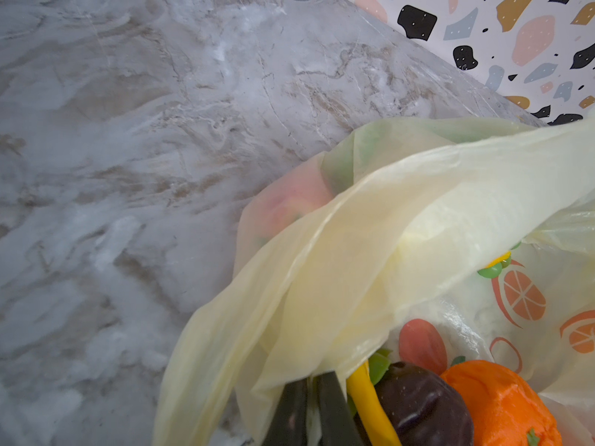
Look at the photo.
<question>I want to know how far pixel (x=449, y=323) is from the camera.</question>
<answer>0.176m</answer>
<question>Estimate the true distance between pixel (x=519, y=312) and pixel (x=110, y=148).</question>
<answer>0.322m</answer>
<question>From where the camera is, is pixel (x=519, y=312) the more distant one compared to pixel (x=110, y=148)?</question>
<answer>yes</answer>
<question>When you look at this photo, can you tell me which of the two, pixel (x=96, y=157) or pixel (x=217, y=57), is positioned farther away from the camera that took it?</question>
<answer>pixel (x=217, y=57)</answer>
